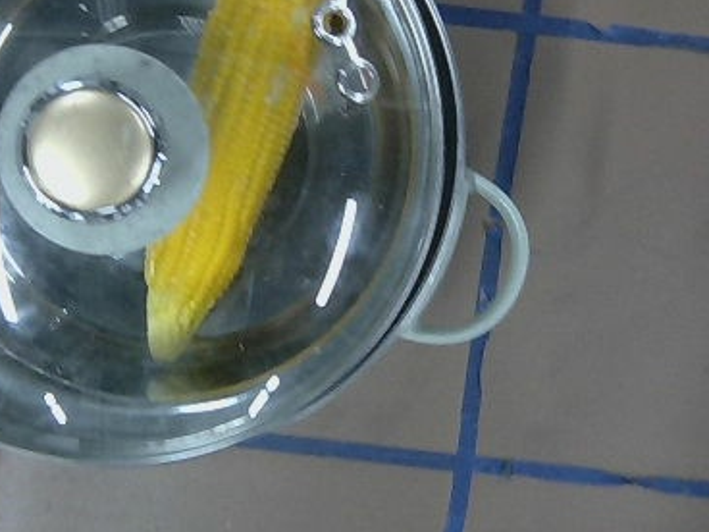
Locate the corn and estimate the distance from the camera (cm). x=234, y=160, 37.0 centimetres
